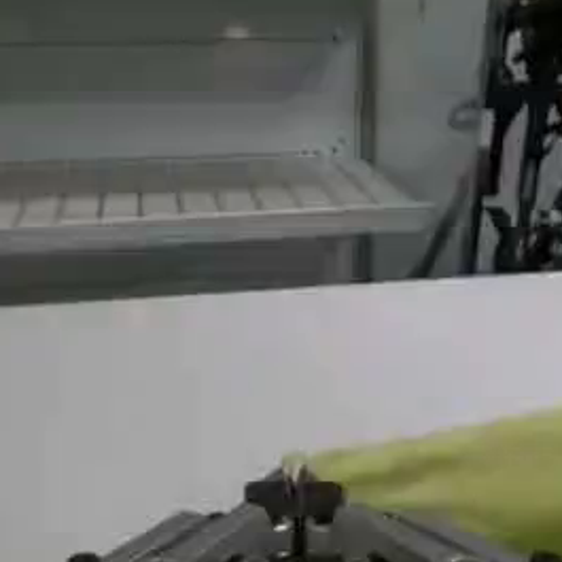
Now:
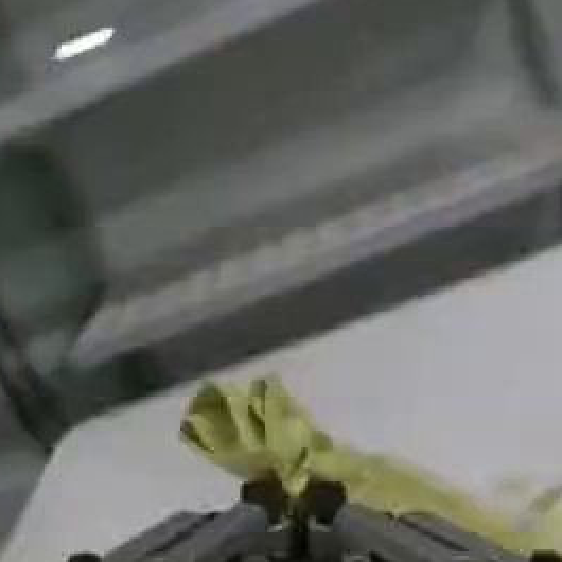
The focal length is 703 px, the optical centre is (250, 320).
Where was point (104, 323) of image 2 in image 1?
out of view
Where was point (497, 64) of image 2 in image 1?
[335, 105]
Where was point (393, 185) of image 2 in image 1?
[201, 183]
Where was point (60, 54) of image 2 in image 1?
out of view
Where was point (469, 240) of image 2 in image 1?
[259, 263]
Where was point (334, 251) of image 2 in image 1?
[117, 227]
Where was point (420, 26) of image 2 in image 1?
[275, 40]
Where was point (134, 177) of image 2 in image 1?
out of view
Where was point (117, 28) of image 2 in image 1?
out of view
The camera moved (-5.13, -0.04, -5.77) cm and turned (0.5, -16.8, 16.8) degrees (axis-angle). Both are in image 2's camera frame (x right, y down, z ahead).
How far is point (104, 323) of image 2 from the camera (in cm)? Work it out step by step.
In image 1: out of view, so can't triangulate
Estimated depth ≈ 116.0 cm
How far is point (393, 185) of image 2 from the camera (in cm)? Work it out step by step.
In image 1: (201, 183)
Lens distortion: small
With the camera's turn undone = (201, 183) rotated by (-0.5, 16.8, -16.8) degrees = (369, 177)
Parallax in x = 369 − 393 = -24 px
Pixels from centre = 369 − 250 = 119 px
Depth = (focal length × move right − pixels from centre × move ahead) / parallax = (703 × (-5.13) − 119 × (-5.77)) / (-24) = (-3606.39 − (-686.63)) / (-24) = -2919.76 / (-24) = 121.7 cm
